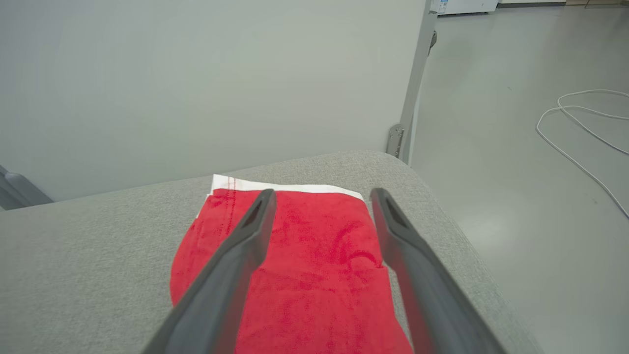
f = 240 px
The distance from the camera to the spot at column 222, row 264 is 3 in.
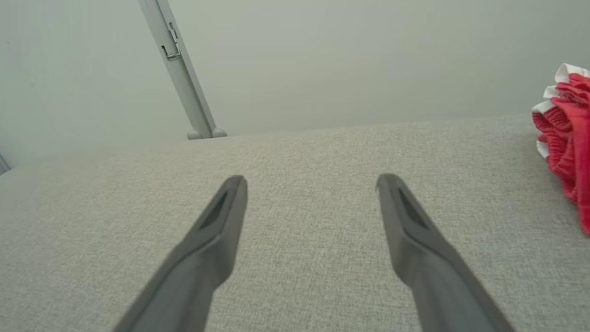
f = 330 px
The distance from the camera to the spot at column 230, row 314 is 8 in.
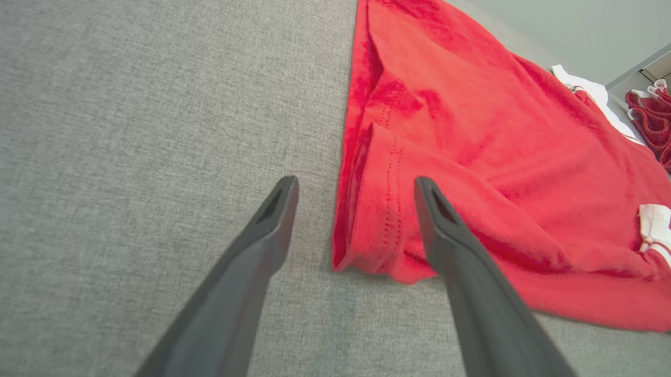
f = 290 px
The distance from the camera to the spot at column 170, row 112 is 5 in.
